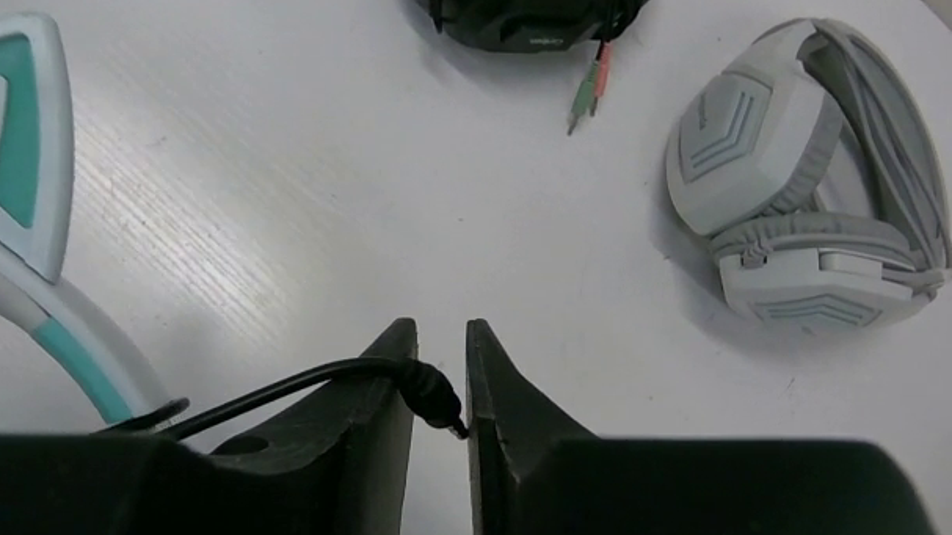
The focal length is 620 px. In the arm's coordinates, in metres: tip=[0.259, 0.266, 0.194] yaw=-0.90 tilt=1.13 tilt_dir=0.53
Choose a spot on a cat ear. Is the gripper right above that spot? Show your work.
Cat ear: pixel (8, 85)
Where the gripper would land: (360, 371)
Gap right in the picture ≈ -0.089 m
Gap up in the picture ≈ 0.040 m
Picture right, in the arm's axes = (cos(yaw), sin(yaw)) = (cos(-0.90), sin(-0.90)) = (0.622, -0.783)
Picture up, in the arm's axes = (-sin(yaw), cos(yaw)) = (0.783, 0.622)
Move = gap right × picture right + gap up × picture up = -0.089 × (0.622, -0.783) + 0.040 × (0.783, 0.622) = (-0.024, 0.095) m
Target = tip + move = (0.259, 0.266) + (-0.024, 0.095) = (0.235, 0.361) m
Distance to move = √((-0.024)² + 0.095²) = 0.098 m
Lined up (within 0.02 m)? 0.098 ≥ 0.02, so no
